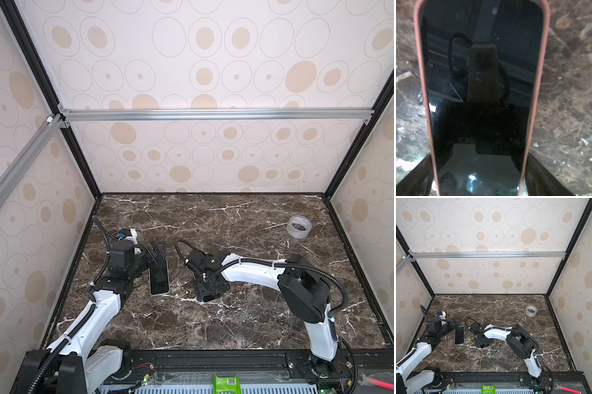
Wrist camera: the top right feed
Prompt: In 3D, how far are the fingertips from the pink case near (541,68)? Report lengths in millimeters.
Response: Roughly 84 millimetres

